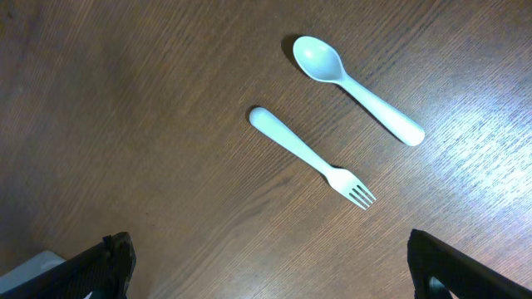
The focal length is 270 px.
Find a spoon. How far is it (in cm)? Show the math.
Location: (317, 56)
Endpoints: (296, 40), (414, 146)
Span in pixels = √((414 − 296)² + (146 − 40)²) = 159 px
Actual span ≈ 15.9 cm
Distance from the camera = focal length × actual span ÷ span in pixels = 270 × 15.9 ÷ 159 = 27.0 cm
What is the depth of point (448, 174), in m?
0.286
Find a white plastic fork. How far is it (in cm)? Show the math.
Location: (342, 179)
Endpoints: (250, 112), (372, 203)
Span in pixels = √((372 − 250)² + (203 − 112)²) = 152 px
Actual span ≈ 16.9 cm
Distance from the camera = focal length × actual span ÷ span in pixels = 270 × 16.9 ÷ 152 = 30.0 cm
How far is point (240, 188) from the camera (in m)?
0.314
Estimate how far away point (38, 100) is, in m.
0.311
